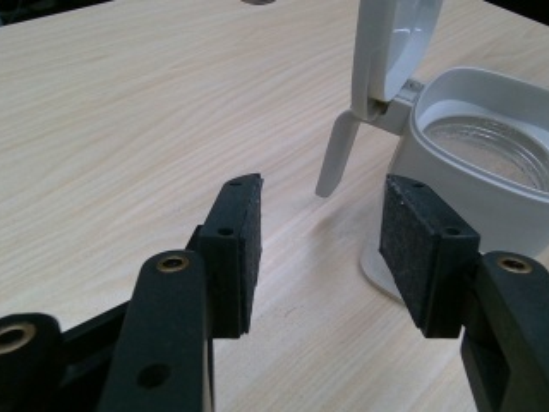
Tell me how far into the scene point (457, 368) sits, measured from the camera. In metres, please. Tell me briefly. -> The range from the camera to point (457, 368) is 0.182 metres.
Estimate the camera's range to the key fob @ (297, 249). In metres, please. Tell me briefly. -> I can't spot any key fob.
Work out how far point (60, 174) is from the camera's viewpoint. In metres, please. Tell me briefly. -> Relative to the camera, point (60, 174) sits at a depth of 0.263 metres.
